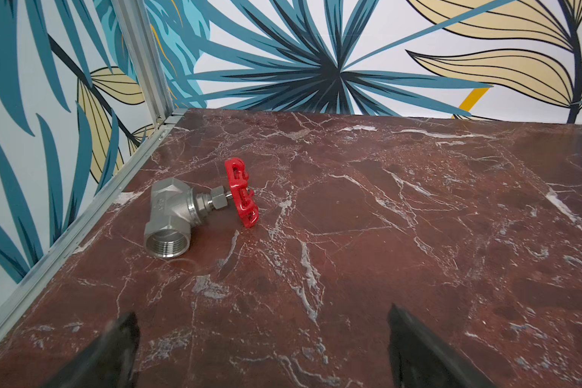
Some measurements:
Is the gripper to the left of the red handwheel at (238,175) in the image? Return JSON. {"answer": false}
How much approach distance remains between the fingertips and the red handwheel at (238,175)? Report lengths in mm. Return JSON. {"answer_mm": 136}
